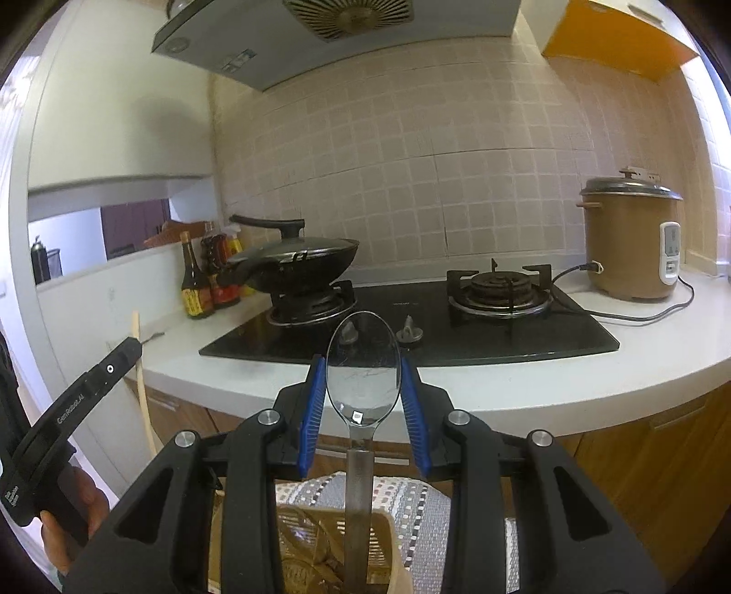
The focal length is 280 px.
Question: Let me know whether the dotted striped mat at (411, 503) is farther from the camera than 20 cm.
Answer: yes

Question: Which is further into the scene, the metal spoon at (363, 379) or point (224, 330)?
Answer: point (224, 330)

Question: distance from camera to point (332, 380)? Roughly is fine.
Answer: approximately 12 cm

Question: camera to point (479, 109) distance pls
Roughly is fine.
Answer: approximately 63 cm

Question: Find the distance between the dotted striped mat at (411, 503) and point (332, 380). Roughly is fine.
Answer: approximately 24 cm

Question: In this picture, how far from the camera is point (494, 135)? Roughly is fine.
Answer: approximately 64 cm

